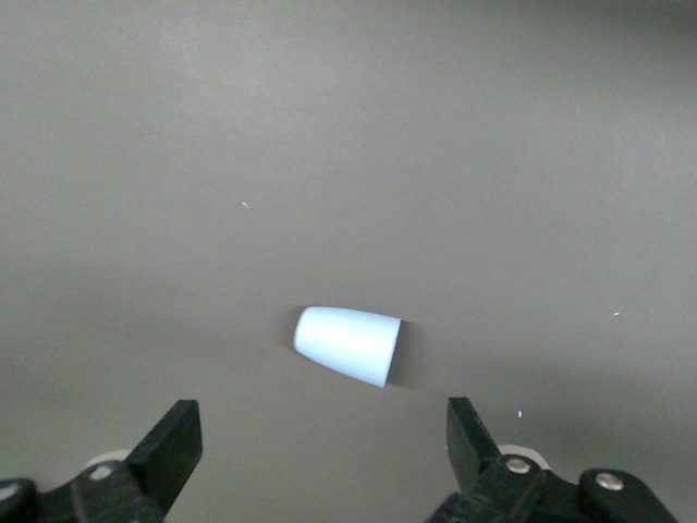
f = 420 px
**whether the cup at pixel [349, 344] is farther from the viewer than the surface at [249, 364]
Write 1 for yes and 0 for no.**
0

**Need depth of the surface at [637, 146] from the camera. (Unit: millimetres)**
approximately 444 millimetres

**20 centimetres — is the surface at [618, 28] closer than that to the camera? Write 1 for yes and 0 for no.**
0

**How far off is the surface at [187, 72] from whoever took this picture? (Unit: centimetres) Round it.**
approximately 49 centimetres

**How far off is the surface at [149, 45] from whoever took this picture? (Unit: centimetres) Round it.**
approximately 49 centimetres

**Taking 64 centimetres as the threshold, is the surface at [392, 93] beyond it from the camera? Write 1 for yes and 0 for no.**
0

